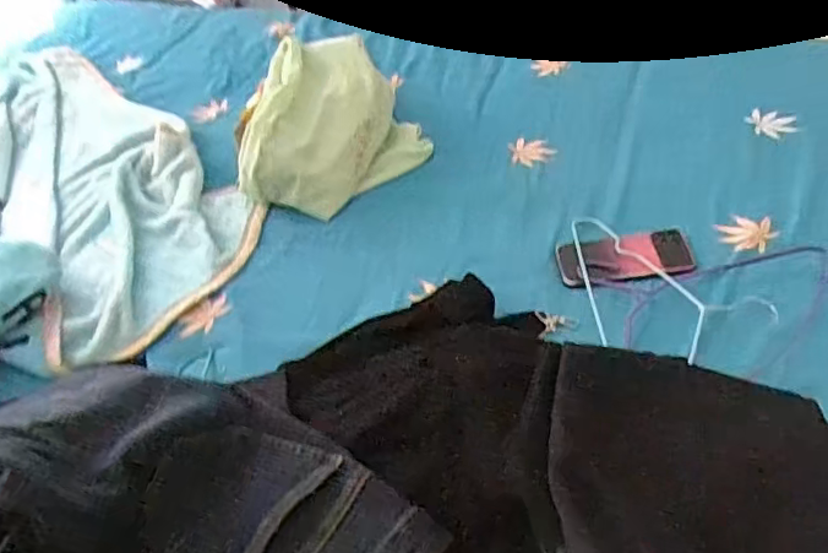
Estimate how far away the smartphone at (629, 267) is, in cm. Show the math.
Opposite edges: (557, 268), (691, 250)
Real span across the view ≈ 16.7 cm
Span in pixels = sqrt((691 - 557)^2 + (268 - 250)^2) = 135 px
Focal length ≈ 690 px
Depth = focal length * real span / span in pixels = 690 * 16.7 / 135 = 85.4 cm
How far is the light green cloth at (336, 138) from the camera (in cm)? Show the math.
Opposite edges: (237, 149), (433, 149)
Real span across the view ≈ 28.6 cm
Span in pixels = 433 - 237 = 196 px
Depth = focal length * real span / span in pixels = 690 * 28.6 / 196 = 100.7 cm
